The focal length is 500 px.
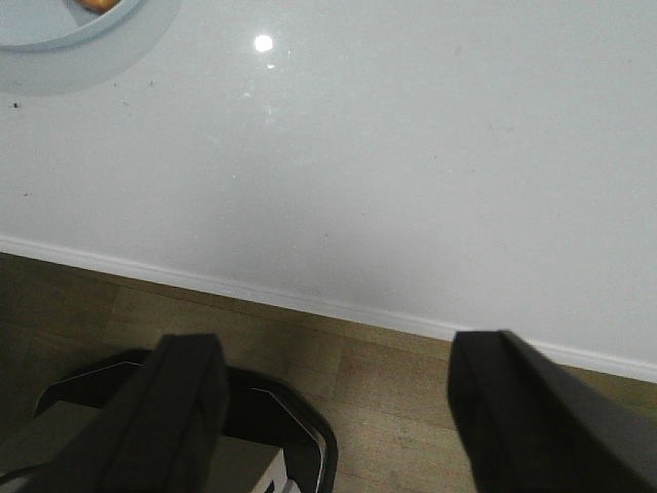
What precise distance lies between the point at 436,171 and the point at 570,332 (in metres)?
0.12

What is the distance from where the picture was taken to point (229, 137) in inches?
12.64

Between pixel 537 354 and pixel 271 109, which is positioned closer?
pixel 537 354

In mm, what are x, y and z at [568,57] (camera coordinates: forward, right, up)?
(329, 157, 115)

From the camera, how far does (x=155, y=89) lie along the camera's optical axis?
329 mm

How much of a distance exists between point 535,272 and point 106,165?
27.0 cm

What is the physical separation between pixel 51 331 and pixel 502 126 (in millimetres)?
1060

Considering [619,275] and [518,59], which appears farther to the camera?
[518,59]

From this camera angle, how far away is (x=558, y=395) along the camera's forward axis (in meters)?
0.08

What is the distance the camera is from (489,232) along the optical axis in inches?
12.02

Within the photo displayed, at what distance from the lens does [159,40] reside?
337 millimetres

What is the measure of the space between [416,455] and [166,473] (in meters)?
1.05

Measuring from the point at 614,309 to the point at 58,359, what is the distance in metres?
1.08

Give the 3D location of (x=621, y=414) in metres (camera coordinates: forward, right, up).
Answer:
(0.078, 0.045, -0.027)

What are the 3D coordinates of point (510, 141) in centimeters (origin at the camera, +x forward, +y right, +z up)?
(31.7, 11.6, 5.8)

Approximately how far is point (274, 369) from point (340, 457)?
0.22 meters

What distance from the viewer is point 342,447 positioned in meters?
1.02

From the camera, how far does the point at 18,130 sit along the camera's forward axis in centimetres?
32.4

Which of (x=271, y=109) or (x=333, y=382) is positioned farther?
(x=333, y=382)

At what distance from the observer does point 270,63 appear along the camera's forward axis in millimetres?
331

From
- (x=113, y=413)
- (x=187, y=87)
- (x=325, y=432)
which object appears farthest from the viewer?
(x=325, y=432)

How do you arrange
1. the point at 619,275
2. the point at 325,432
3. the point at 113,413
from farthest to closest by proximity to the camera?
the point at 325,432
the point at 619,275
the point at 113,413

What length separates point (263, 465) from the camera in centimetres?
78.6
